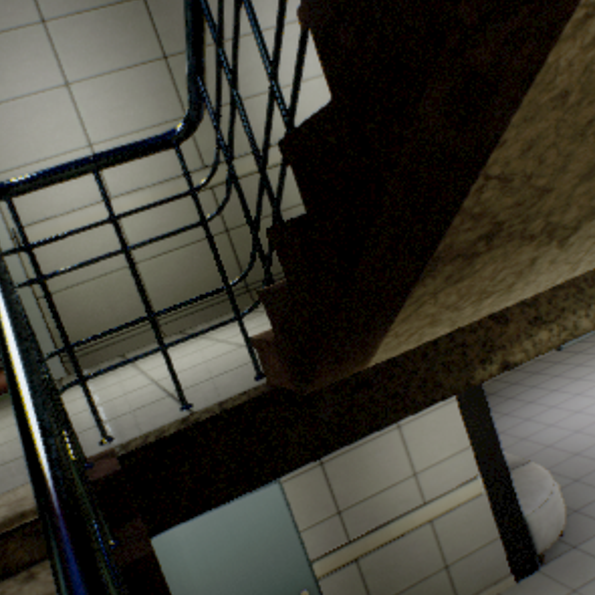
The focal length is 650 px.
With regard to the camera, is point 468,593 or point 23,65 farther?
point 468,593

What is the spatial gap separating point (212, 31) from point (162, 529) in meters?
1.56

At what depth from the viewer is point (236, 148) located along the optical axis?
546 centimetres

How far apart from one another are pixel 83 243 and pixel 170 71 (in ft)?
5.12

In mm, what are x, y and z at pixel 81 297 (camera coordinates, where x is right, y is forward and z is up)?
(-1722, 4992, -12)

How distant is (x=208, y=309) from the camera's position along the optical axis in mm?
5327

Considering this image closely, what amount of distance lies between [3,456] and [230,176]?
1574mm

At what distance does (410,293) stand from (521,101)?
0.64 metres

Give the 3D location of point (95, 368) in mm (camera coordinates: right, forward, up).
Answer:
(-1537, 4742, -544)

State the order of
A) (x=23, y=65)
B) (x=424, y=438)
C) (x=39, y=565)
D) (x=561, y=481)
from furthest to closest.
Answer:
(x=561, y=481), (x=424, y=438), (x=23, y=65), (x=39, y=565)

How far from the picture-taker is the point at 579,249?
6.87 ft

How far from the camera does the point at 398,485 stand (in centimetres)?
594

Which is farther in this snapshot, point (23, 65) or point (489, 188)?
point (23, 65)

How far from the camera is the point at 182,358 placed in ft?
12.2

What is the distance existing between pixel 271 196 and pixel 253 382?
2.65 feet

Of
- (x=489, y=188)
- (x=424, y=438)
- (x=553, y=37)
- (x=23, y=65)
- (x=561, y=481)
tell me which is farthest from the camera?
(x=561, y=481)

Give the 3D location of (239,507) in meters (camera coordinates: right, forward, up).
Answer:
(-0.50, 5.21, -1.74)

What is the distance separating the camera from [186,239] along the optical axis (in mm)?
5294

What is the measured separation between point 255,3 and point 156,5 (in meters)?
0.83

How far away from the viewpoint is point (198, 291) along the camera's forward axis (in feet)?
17.5

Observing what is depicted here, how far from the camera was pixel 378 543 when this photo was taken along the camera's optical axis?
581cm

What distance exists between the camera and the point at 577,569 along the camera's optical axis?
627 centimetres

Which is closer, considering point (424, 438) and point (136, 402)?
point (136, 402)
